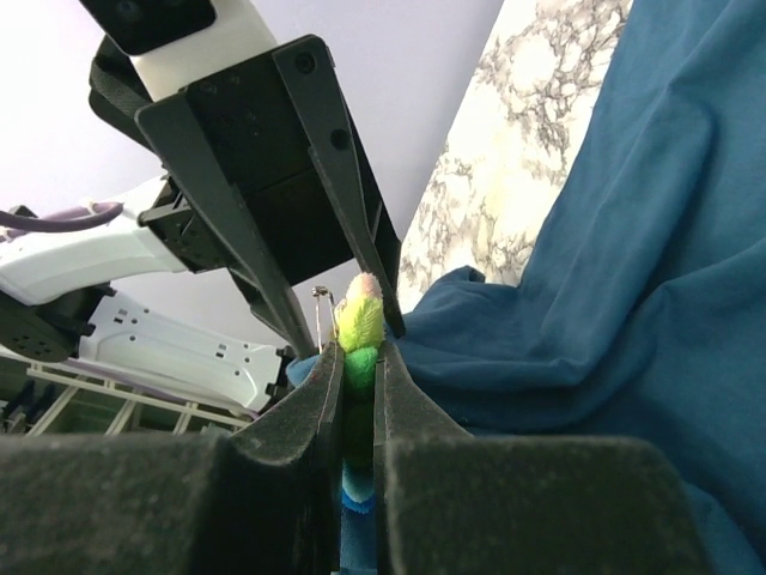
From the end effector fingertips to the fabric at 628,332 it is 126 millimeters.
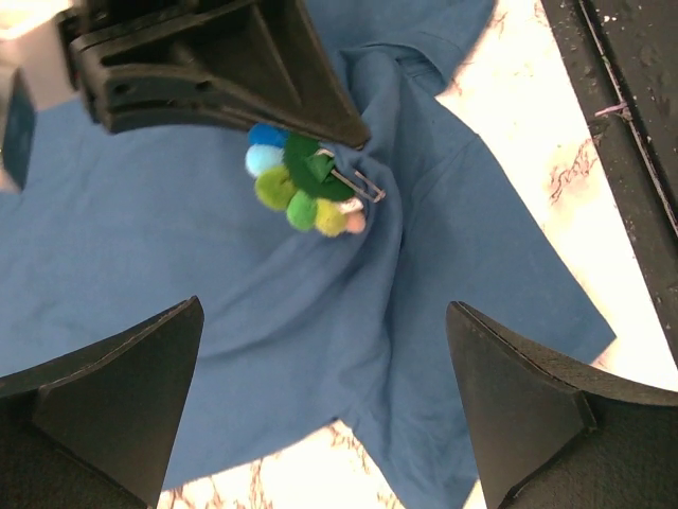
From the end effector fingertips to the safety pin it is 80 millimeters.
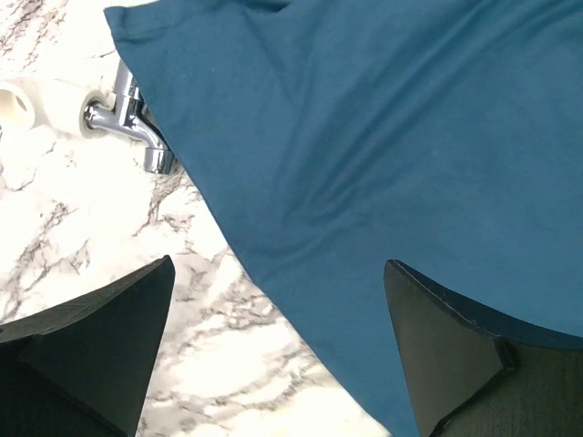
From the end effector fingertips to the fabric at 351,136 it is 148 millimeters.
